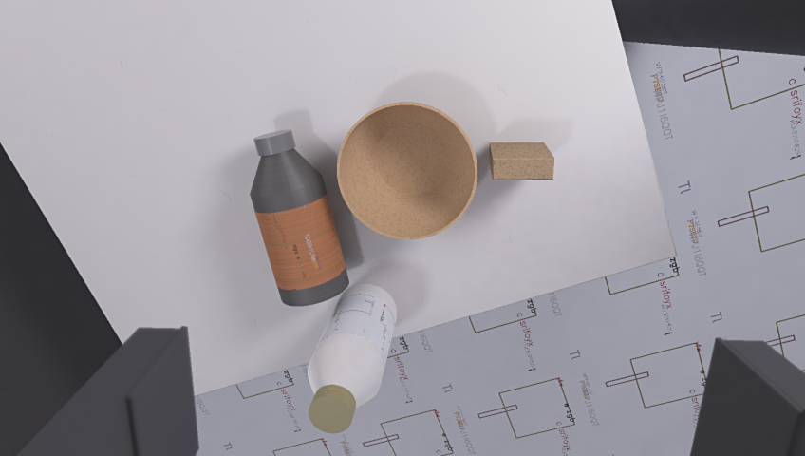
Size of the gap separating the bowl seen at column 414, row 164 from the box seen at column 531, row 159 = 1 cm
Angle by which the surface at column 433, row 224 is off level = 76 deg
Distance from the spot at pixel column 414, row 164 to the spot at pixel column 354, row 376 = 17 cm
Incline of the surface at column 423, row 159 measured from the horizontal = 0 deg
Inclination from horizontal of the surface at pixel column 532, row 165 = 0 deg
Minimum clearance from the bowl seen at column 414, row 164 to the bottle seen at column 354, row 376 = 7 cm
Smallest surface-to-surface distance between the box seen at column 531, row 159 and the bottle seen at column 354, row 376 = 15 cm
